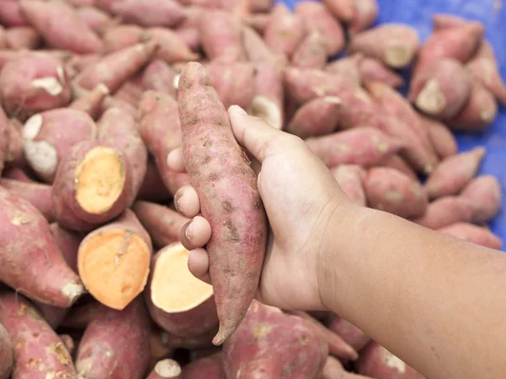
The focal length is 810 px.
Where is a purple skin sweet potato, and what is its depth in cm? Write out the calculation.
Position in the image: (220, 198)
Opposite edges: (197, 63), (237, 326)
Size in pixels = √((237 − 197)² + (326 − 63)²) = 266 px
Actual size ≈ 19.5 cm
Depth = focal length × actual size / size in pixels = 810 × 19.5 / 266 = 59.4 cm
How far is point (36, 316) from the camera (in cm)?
66.2
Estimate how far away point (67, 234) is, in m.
0.705
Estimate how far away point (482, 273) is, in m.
0.481
